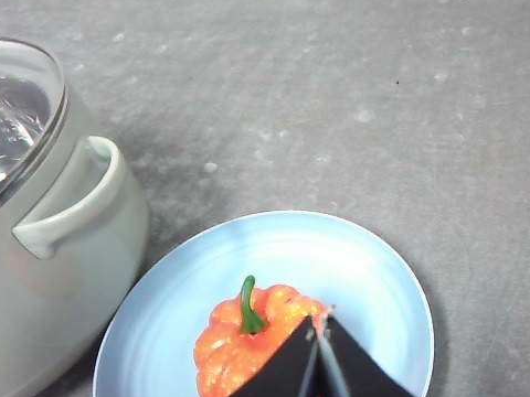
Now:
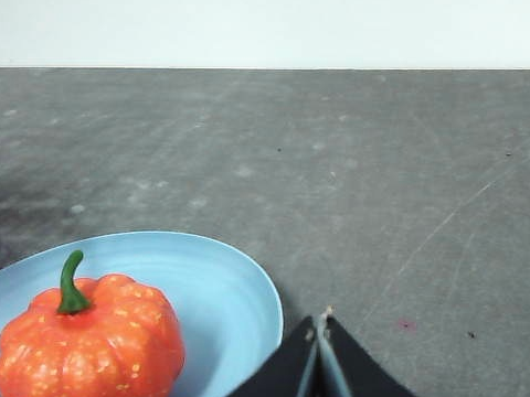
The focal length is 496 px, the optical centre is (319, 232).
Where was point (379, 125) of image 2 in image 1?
[509, 41]
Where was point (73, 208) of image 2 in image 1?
[206, 166]
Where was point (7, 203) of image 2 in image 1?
[144, 159]
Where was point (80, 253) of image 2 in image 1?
[251, 276]
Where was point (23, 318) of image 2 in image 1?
[212, 335]
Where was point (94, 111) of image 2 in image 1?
[199, 33]
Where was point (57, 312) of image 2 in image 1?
[240, 331]
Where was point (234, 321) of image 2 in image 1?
[379, 309]
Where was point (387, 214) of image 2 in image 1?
[524, 174]
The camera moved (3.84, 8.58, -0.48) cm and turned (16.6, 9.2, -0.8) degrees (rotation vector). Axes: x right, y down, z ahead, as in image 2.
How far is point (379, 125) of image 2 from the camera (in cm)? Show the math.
In image 1: (509, 41)
Lens distortion: small
Corrected for the turn = (509, 41) rotated by (-16.6, -9.2, 0.8) degrees = (415, 200)
Shift in y = 200 - 125 = 75 px
Pixels from centre = 200 - 232 = -32 px
Depth = (focal length * move down - pixels from centre * move ahead) / shift = (496 * 8.58 - (-32) * (-0.48)) / 75 = (4255.68 - 15.36) / 75 = 4240.32 / 75 = 56.5 cm
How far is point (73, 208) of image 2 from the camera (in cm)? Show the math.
In image 1: (206, 166)
Lens distortion: small
Corrected for the turn = (206, 166) rotated by (-16.6, -9.2, 0.8) degrees = (117, 309)
Shift in y = 309 - 208 = 101 px
Pixels from centre = 309 - 232 = 77 px
Depth = (focal length * move down - pixels from centre * move ahead) / shift = (496 * 8.58 - 77 * (-0.48)) / 101 = (4255.68 - (-36.96)) / 101 = 4292.64 / 101 = 42.5 cm
